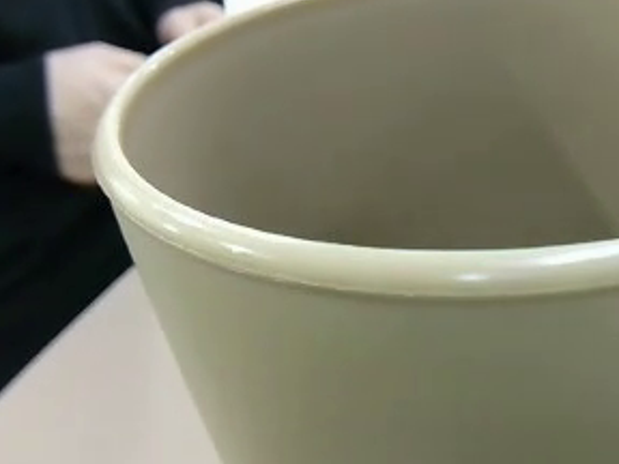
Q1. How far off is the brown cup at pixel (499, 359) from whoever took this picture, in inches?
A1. Approximately 2.1 inches.

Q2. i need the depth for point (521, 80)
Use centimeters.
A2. Around 11.2 centimeters.

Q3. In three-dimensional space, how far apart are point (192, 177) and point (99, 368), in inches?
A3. That's roughly 10.0 inches.

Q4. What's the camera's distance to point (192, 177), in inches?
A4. About 3.8 inches.

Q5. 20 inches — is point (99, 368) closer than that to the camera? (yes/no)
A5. Yes.

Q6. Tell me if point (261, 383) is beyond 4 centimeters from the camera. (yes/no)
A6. Yes.

